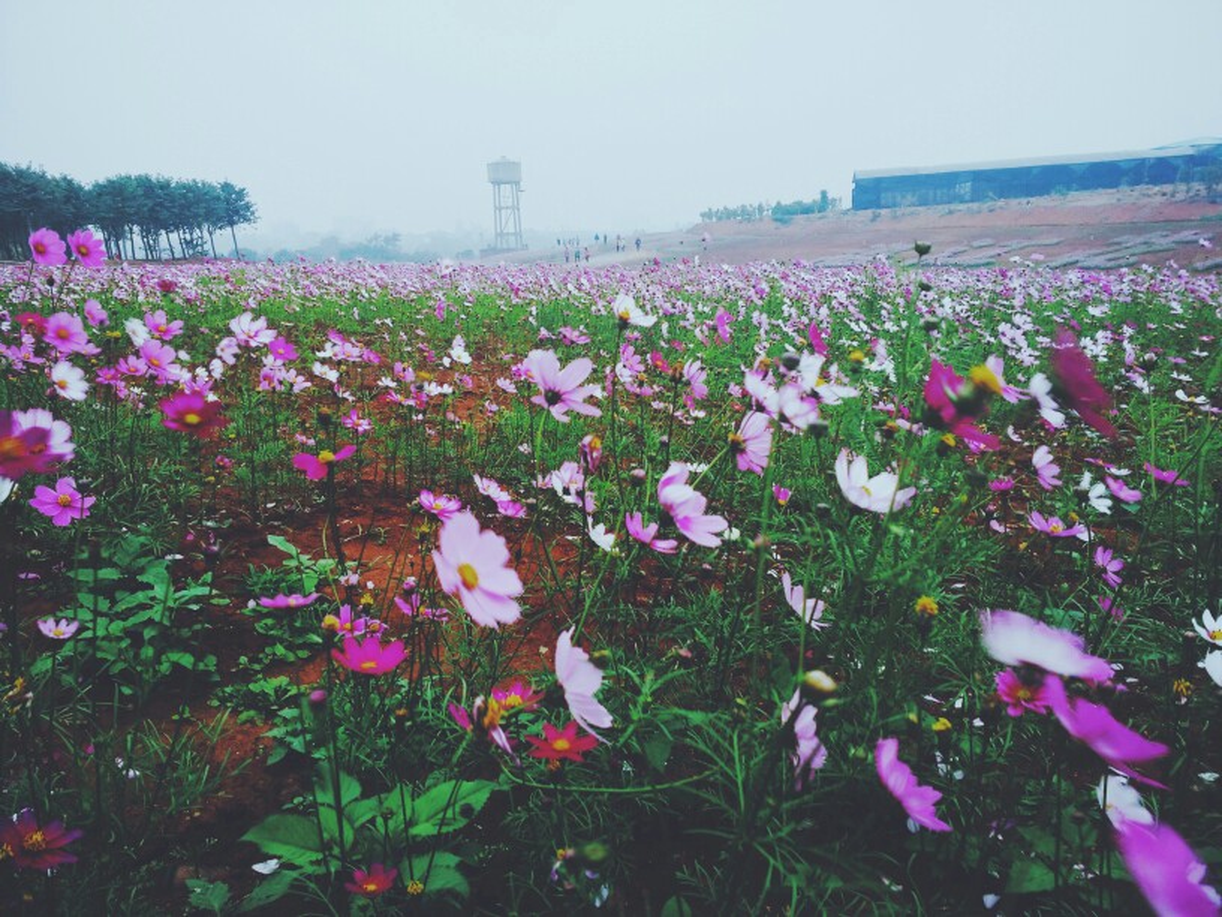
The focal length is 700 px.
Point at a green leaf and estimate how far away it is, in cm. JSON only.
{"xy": [448, 806], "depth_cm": 54.9}
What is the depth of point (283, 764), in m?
0.596
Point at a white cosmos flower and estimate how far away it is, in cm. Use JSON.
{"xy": [869, 486], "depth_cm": 58.9}
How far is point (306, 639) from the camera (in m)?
0.638
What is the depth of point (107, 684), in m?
0.614
